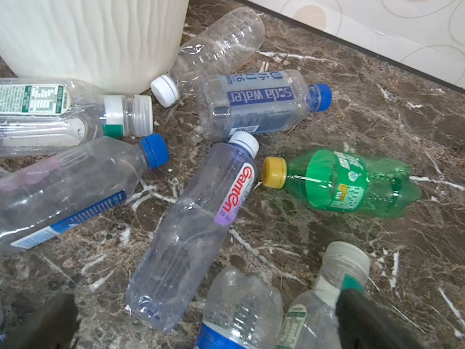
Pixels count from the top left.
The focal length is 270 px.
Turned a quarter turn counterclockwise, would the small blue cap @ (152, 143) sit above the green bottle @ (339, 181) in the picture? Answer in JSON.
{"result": "no"}
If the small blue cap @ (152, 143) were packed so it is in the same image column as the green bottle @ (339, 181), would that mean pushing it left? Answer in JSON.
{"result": "no"}
